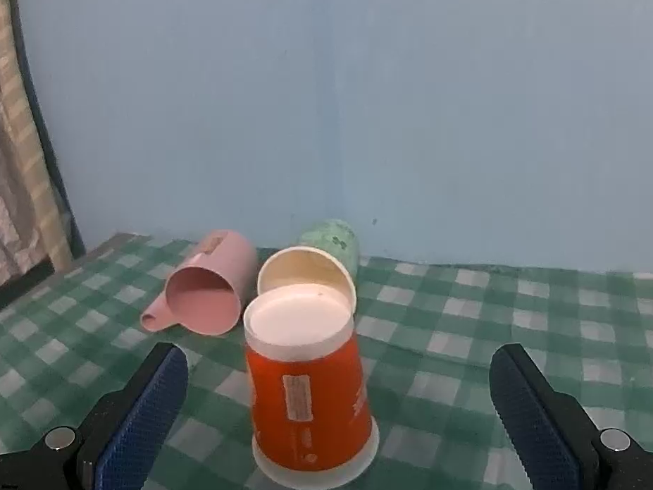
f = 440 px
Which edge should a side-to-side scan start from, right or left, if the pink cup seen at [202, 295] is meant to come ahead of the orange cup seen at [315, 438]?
left

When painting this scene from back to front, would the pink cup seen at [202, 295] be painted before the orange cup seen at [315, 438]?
yes

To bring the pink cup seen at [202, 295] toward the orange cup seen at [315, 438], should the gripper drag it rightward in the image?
yes

